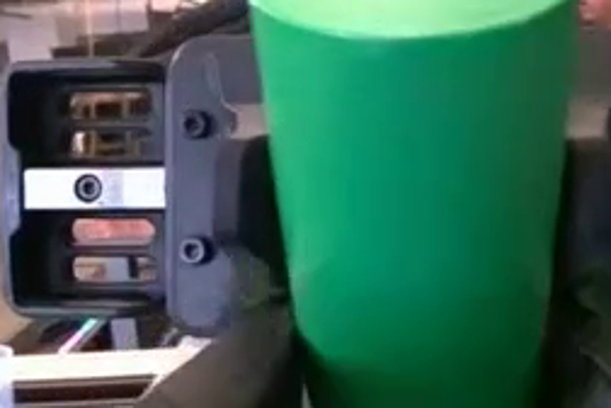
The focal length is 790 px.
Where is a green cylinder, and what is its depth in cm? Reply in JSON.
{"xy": [413, 15], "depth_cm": 6.7}
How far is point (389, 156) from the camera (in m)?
0.071
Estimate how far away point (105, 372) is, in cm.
66.1
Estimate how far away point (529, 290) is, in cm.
8.5
